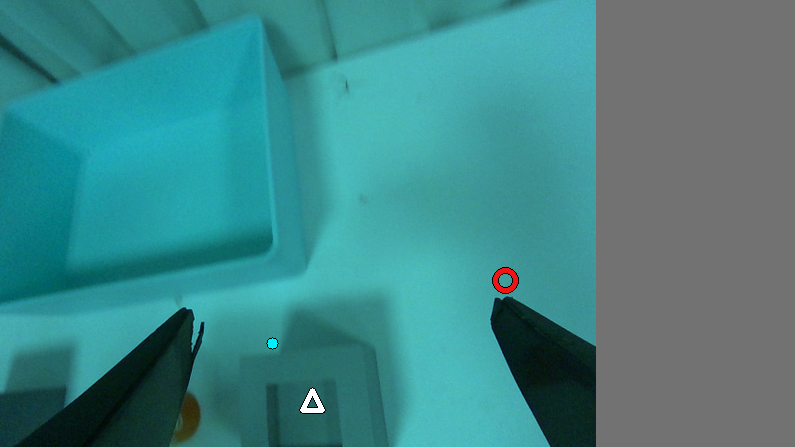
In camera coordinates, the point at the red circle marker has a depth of 306 millimeters.
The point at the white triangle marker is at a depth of 258 millimeters.
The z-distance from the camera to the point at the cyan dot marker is 345 millimeters.
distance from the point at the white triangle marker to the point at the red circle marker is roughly 185 millimeters
